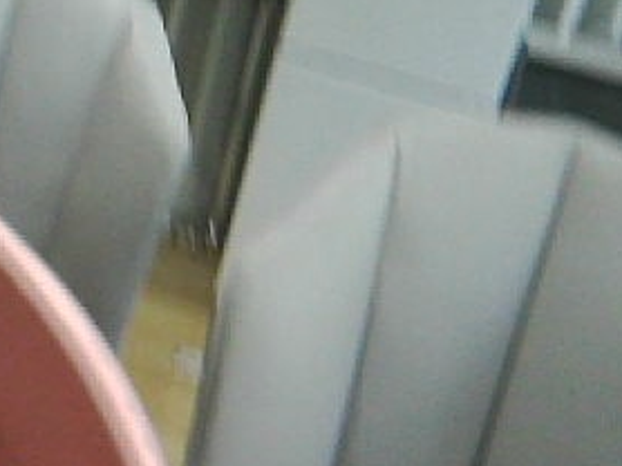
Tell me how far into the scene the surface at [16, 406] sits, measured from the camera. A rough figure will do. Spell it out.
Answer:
Fourteen centimetres.
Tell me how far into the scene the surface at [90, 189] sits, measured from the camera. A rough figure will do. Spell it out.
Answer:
One hundred thirty-three centimetres.
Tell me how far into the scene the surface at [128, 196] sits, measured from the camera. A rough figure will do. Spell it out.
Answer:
One hundred thirty centimetres.
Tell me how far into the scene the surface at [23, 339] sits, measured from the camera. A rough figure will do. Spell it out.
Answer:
Thirteen centimetres.
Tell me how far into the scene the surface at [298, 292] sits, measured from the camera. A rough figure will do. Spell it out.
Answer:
Eighty-nine centimetres.
